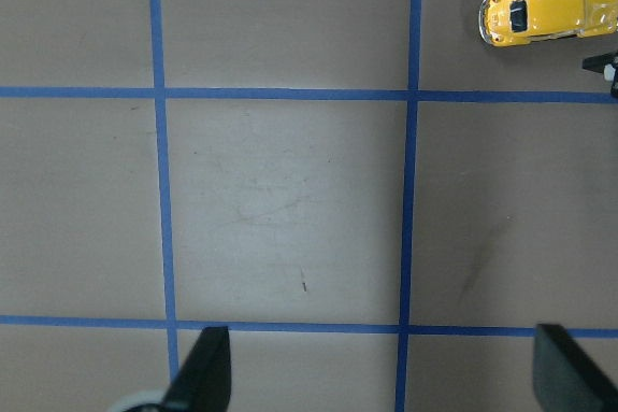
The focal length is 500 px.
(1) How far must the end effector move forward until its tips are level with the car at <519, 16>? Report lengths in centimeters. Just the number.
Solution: 25.7
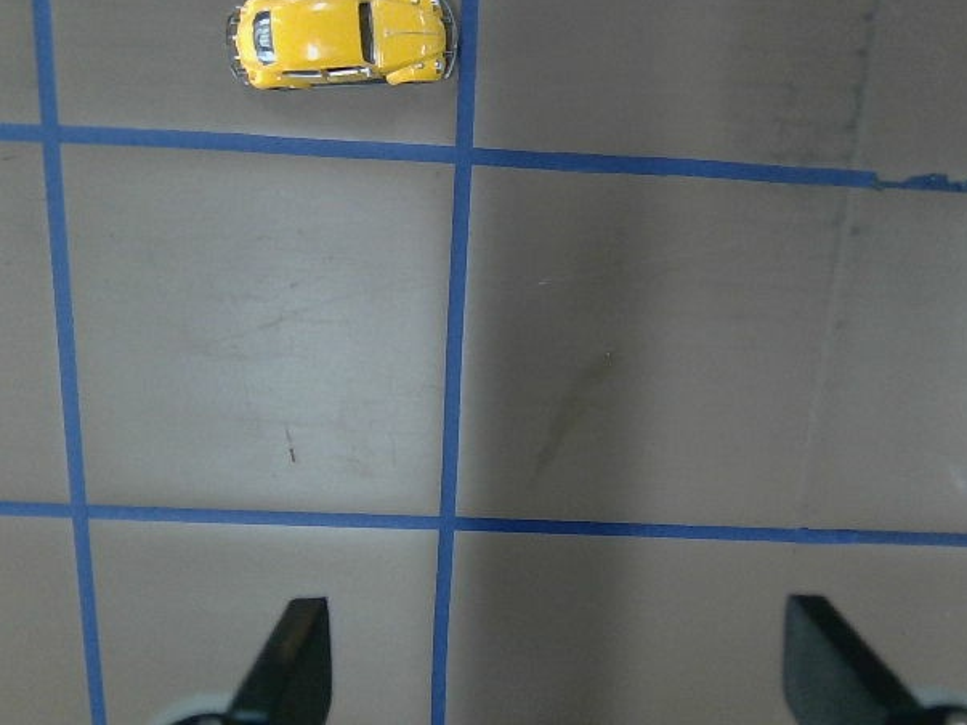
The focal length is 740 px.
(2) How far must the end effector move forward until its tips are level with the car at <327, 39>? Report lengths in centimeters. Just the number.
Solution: 25.0
